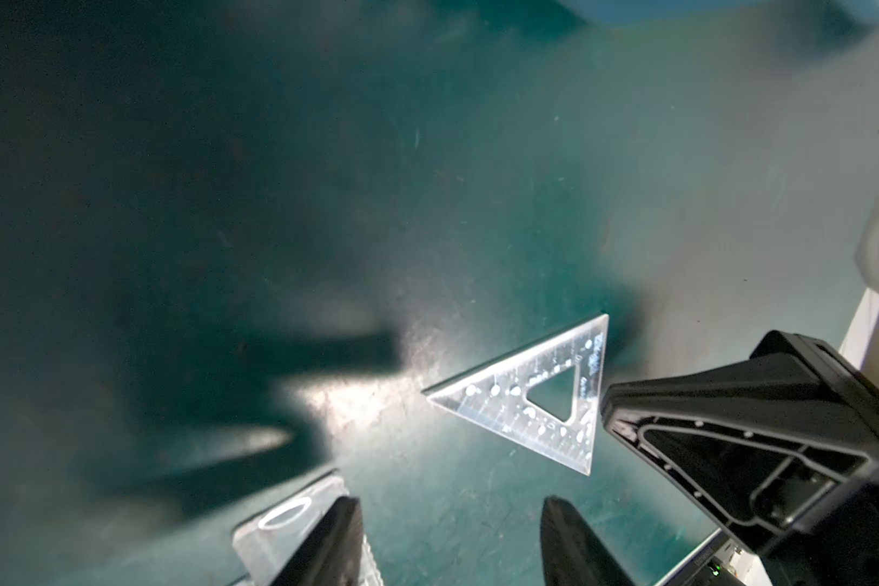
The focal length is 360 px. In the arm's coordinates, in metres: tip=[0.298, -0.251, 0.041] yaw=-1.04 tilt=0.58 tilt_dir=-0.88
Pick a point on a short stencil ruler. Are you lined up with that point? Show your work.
Short stencil ruler: pixel (485, 395)
Going straight down, the gripper lands at: (403, 449)
Gap right in the image ≈ 0.033 m
Gap up in the image ≈ 0.009 m
Image right, in the arm's axes = (cos(yaw), sin(yaw)) = (cos(-1.04), sin(-1.04)) = (0.506, -0.862)
Image up, in the arm's axes = (-sin(yaw), cos(yaw)) = (0.862, 0.506)
Move = gap right × image right + gap up × image up = 0.033 × (0.506, -0.862) + 0.009 × (0.862, 0.506) = (0.024, -0.024) m
New position = tip + move = (0.298, -0.251) + (0.024, -0.024) = (0.322, -0.275) m
Length of the move = √(0.024² + (-0.024)²) = 0.034 m
Lined up (within 0.02 m)? 0.034 ≥ 0.02, so no
